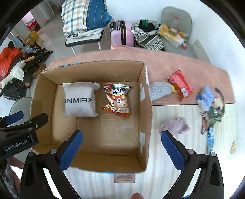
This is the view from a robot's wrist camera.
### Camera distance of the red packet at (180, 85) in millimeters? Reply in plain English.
The z-distance from the camera to the red packet at (180, 85) is 283mm.

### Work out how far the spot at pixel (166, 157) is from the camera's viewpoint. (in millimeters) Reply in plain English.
Measured from the camera, the spot at pixel (166, 157) is 262mm away.

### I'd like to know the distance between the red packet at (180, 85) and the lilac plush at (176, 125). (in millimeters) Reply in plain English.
The distance separating the red packet at (180, 85) and the lilac plush at (176, 125) is roughly 141mm.

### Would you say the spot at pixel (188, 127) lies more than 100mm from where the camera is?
Yes.

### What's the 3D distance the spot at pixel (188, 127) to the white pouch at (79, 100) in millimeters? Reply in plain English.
Straight-line distance, the spot at pixel (188, 127) to the white pouch at (79, 100): 340mm.

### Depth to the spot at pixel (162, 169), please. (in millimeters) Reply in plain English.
Along the camera's viewing axis, the spot at pixel (162, 169) is 252mm out.

